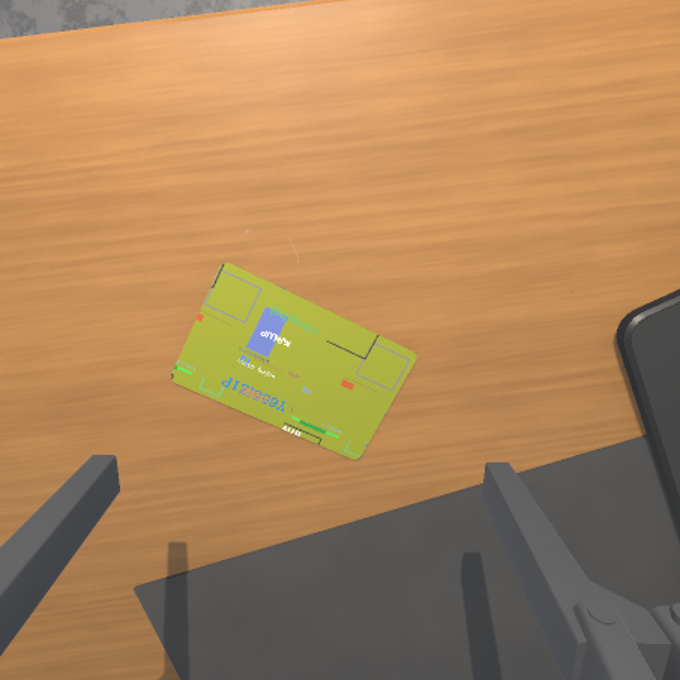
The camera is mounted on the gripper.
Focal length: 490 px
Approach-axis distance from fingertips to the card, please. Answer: 0.062 metres.
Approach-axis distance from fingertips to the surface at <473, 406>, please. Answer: 0.067 metres.
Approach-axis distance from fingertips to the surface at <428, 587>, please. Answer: 0.063 metres.
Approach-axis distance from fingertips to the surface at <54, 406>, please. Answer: 0.057 metres.
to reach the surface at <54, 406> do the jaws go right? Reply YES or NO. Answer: NO.
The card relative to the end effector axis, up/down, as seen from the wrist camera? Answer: Up 0.011 metres.
